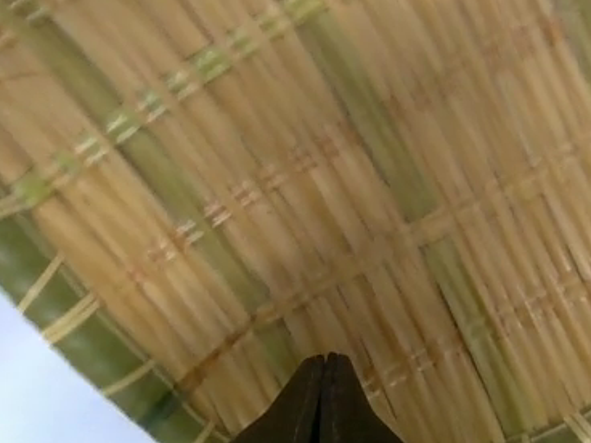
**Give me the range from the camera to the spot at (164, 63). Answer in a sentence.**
Relative to the camera, the spot at (164, 63) sits at a depth of 12.9 cm.

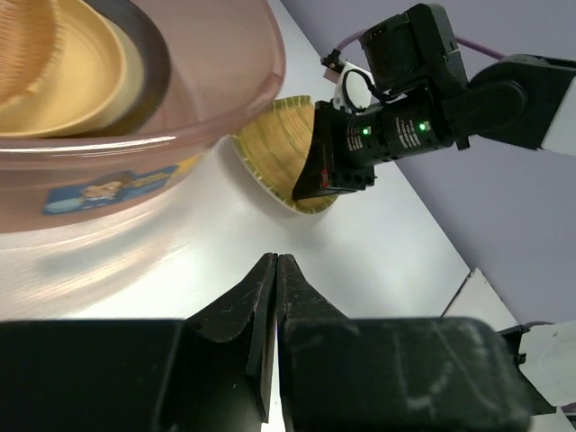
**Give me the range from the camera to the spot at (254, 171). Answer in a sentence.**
Relative to the camera, the spot at (254, 171) sits at a depth of 43.4 cm.

